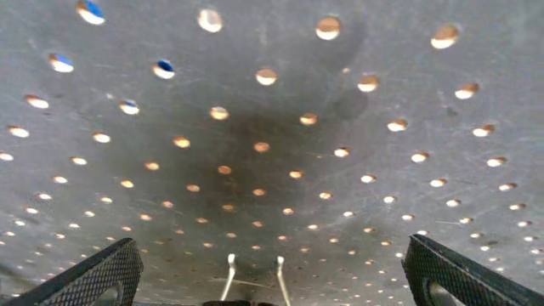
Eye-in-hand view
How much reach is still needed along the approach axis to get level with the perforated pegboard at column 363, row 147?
10 millimetres
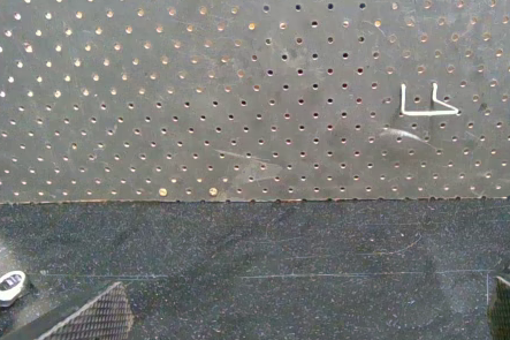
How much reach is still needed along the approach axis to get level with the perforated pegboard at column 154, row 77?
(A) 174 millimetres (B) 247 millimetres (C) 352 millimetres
B
